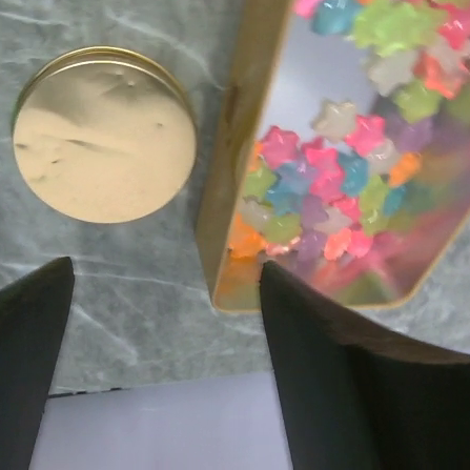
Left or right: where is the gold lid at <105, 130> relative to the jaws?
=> left
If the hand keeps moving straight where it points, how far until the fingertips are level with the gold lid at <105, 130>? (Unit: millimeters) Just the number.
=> 63
